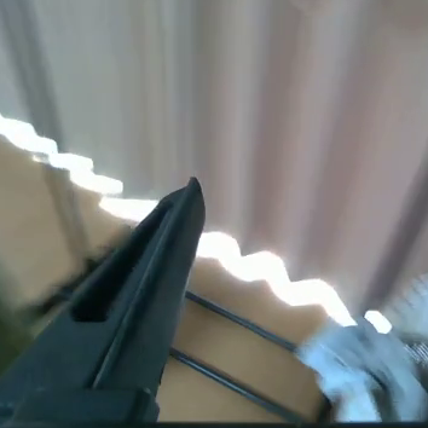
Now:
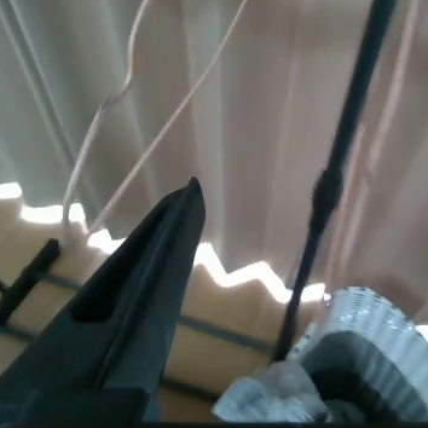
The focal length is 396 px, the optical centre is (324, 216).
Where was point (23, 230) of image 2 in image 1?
[106, 215]
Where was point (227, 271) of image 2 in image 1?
[292, 281]
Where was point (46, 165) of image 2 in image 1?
[145, 150]
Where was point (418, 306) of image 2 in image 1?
out of view
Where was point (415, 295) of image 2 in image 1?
out of view
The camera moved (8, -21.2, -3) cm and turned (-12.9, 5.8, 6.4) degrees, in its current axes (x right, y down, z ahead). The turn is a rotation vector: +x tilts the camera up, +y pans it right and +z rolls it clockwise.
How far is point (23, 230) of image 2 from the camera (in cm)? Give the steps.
Match in image 1: (106, 215)
Lens distortion: too large to triangulate
Estimated depth ≈ 108.0 cm
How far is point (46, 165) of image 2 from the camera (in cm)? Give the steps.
Match in image 1: (145, 150)
Lens distortion: too large to triangulate
Estimated depth ≈ 96.1 cm
